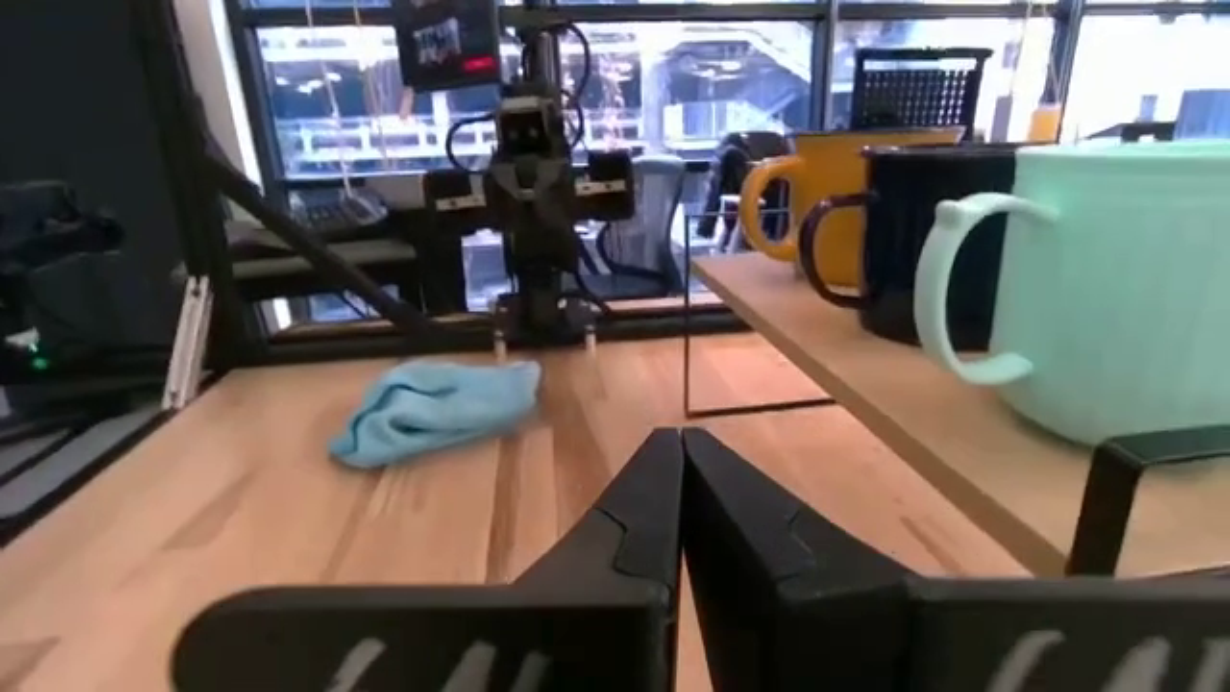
Q1. Would it be a mistake to say the teal mug at pixel (1107, 362) is farther from the camera than the black mug at pixel (919, 175)?
A1. yes

Q2. In a left-to-right mirrored copy of this picture, which half holds the handle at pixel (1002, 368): right or left?
A2. left

